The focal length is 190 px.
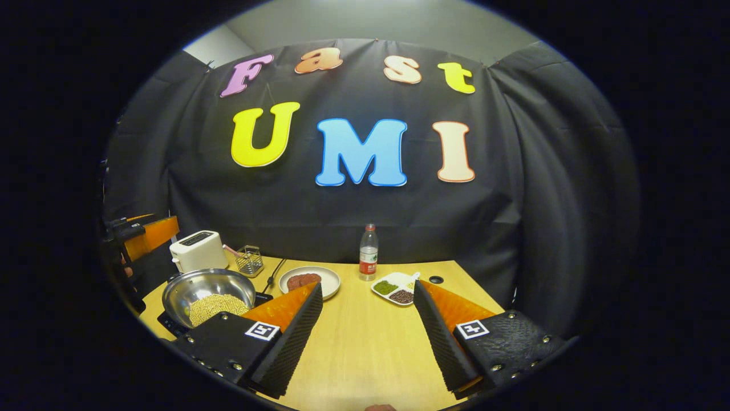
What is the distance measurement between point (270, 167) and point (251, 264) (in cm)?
42.9

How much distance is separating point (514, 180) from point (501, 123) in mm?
330

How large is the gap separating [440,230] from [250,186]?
0.81 m

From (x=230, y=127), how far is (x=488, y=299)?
48.93 inches

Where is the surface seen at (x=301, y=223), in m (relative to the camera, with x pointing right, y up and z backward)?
(-0.253, -0.062, -0.691)

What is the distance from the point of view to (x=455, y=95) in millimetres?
634

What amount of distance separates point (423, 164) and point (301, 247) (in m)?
0.62

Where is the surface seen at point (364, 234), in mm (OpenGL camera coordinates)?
(-5, -92, -598)

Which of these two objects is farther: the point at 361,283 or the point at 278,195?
the point at 278,195

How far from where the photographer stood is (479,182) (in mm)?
670

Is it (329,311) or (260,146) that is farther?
(260,146)

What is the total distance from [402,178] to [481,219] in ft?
1.33

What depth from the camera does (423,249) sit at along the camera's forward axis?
71.0 centimetres

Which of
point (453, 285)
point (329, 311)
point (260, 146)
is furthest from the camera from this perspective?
point (260, 146)

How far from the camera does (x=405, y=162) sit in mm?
675

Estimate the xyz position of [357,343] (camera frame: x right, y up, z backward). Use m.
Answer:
(-0.019, -0.344, -0.308)

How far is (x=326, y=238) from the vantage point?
70.3 centimetres

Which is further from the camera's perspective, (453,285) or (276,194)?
(276,194)

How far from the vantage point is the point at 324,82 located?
61.1cm

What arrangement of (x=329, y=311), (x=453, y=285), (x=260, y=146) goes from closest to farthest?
(x=329, y=311) → (x=453, y=285) → (x=260, y=146)

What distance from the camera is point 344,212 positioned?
27.27 inches

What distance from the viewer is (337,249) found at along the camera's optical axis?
27.93 inches

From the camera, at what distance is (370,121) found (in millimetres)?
654
